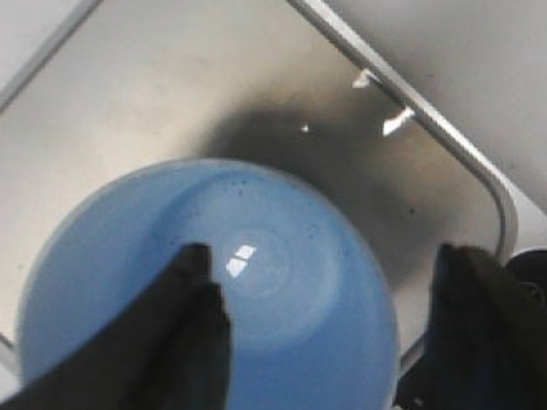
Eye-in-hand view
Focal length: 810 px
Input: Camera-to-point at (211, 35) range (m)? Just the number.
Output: 0.232
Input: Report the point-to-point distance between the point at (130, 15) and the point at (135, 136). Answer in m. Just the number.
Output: 0.035
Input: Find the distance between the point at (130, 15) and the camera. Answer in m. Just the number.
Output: 0.233
